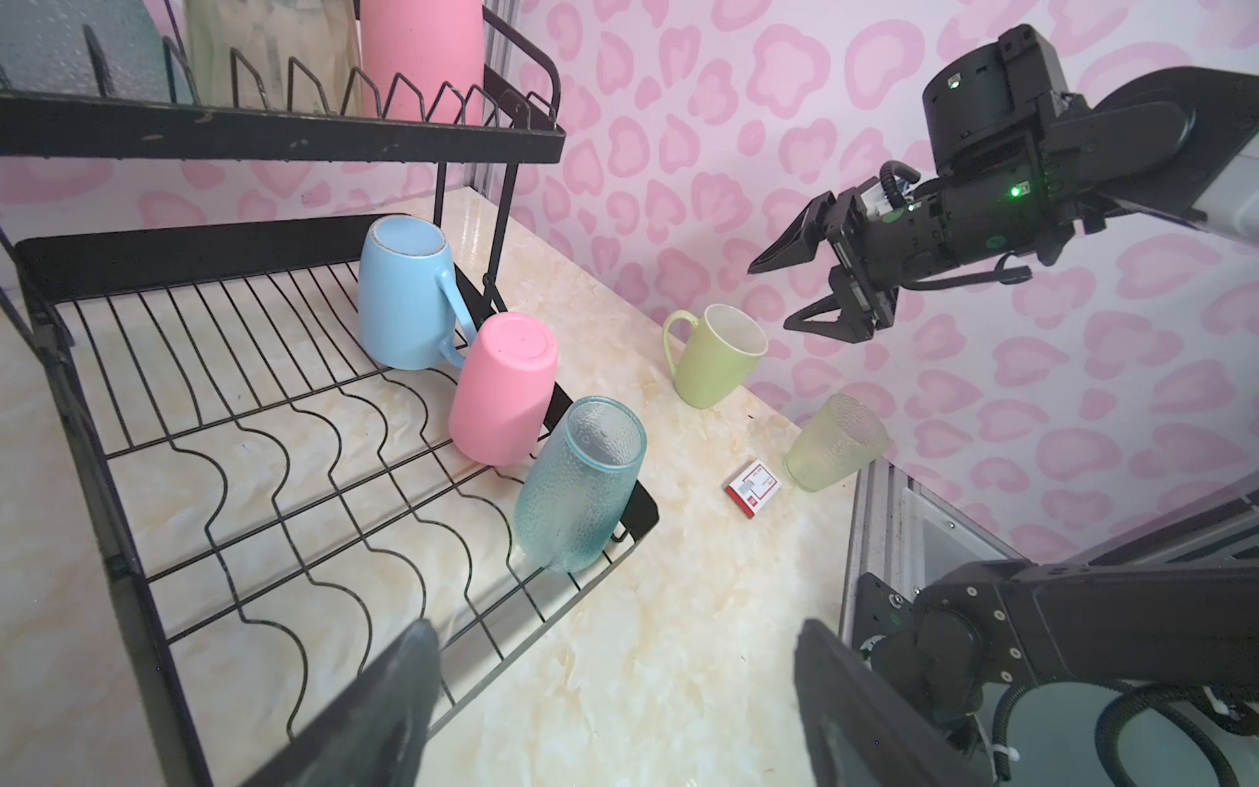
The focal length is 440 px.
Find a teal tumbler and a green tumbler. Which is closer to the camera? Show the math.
Teal tumbler: pixel (579, 483), depth ≈ 27.9 cm
Green tumbler: pixel (833, 443), depth ≈ 48.6 cm
Depths: 27.9 < 48.6
Closer: teal tumbler
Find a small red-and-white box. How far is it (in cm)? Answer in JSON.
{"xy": [751, 487], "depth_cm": 48.9}
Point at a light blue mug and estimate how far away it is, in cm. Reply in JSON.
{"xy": [402, 299], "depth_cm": 35.5}
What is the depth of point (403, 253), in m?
0.340
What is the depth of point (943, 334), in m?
0.541
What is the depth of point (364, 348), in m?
0.400
